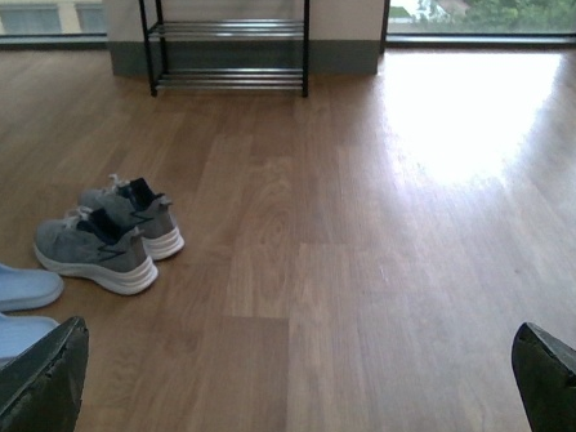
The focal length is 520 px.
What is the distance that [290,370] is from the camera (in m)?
0.708

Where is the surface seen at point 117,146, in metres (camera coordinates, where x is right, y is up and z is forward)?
(-0.439, 0.180, 1.302)

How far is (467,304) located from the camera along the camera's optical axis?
832mm

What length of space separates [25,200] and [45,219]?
0.106 meters

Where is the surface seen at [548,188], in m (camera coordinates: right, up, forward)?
(0.575, 0.060, 1.165)

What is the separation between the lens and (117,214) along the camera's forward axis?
865 mm

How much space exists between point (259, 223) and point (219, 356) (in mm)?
345

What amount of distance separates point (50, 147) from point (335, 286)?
2.840 ft

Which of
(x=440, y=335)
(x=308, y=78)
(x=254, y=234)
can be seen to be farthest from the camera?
(x=308, y=78)

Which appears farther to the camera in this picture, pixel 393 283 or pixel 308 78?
pixel 308 78

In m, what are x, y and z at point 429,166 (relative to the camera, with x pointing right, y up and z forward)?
(0.334, 0.116, 1.236)

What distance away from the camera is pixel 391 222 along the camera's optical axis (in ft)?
3.387

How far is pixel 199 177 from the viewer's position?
1.170 metres

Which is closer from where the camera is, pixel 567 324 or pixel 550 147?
pixel 567 324

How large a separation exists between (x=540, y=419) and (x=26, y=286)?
84.3cm

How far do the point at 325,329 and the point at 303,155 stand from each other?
593mm

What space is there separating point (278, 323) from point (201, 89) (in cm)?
109.4

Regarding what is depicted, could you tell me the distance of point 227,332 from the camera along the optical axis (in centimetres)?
76.5

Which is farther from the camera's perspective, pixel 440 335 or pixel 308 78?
pixel 308 78

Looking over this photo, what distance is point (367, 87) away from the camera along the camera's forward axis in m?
1.710

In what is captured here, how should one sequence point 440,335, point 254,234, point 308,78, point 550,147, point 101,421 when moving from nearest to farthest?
point 101,421, point 440,335, point 254,234, point 550,147, point 308,78

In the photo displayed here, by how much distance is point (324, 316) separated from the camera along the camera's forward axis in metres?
0.801

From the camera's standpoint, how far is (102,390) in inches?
26.19
